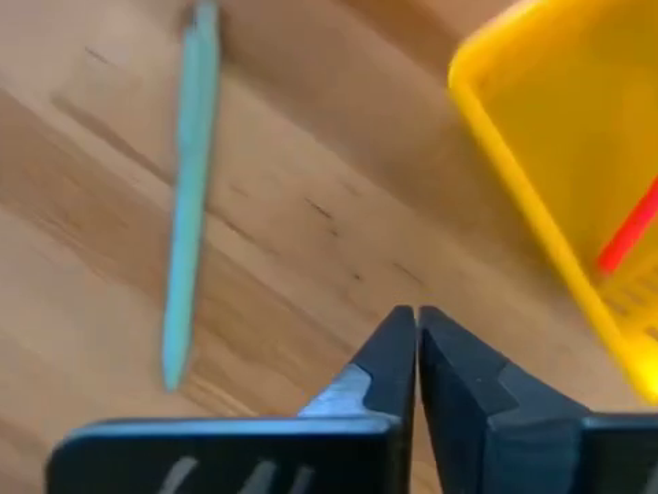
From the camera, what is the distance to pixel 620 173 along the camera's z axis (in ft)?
0.525

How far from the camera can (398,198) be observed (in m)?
0.168

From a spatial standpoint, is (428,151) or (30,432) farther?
(30,432)

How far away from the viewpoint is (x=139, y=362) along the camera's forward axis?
18.7 centimetres

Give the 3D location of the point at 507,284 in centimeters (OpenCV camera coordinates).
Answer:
(7.1, 1.5, 17.0)

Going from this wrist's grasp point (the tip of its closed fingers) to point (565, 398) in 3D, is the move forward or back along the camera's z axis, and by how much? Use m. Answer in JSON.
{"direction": "back", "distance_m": 0.048}

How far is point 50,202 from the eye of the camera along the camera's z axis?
178 millimetres

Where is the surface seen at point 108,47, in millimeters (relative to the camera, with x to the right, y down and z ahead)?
(-77, -71, 166)

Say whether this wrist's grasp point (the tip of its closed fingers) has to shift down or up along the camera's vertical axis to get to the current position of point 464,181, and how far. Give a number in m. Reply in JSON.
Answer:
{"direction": "up", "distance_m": 0.043}

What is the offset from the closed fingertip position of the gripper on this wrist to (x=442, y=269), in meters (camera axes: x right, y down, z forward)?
(0.022, -0.010, 0.064)

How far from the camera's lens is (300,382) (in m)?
0.184

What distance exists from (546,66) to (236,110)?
0.378ft

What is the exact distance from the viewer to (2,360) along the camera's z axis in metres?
0.191

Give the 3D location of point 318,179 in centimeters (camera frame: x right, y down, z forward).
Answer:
(-0.3, -2.5, 16.9)

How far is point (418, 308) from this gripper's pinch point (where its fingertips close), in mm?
69

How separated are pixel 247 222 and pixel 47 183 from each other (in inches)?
2.95

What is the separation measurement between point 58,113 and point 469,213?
0.156 metres

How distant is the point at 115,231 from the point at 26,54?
6.8 centimetres

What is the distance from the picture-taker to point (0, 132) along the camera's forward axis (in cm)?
17.4

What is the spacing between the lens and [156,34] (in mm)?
164

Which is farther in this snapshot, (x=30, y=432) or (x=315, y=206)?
(x=30, y=432)

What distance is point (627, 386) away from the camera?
174 mm

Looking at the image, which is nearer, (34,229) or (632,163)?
(632,163)

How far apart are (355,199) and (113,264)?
9.7cm

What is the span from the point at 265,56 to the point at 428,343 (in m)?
0.124
